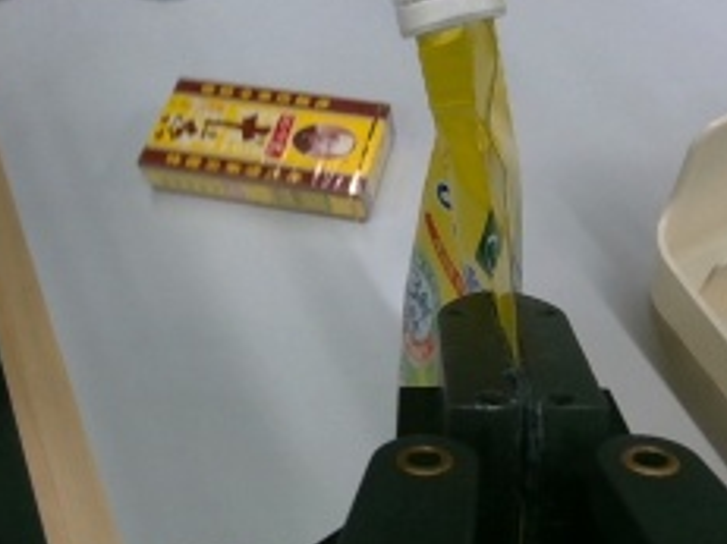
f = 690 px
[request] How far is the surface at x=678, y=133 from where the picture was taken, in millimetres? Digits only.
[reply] 344
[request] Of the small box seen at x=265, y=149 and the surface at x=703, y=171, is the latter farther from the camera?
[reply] No
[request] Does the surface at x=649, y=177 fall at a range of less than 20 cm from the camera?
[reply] No
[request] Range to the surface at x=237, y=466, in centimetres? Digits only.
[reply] 29.6
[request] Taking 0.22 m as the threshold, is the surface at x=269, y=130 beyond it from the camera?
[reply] Yes
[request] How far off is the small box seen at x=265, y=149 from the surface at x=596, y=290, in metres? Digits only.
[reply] 0.176
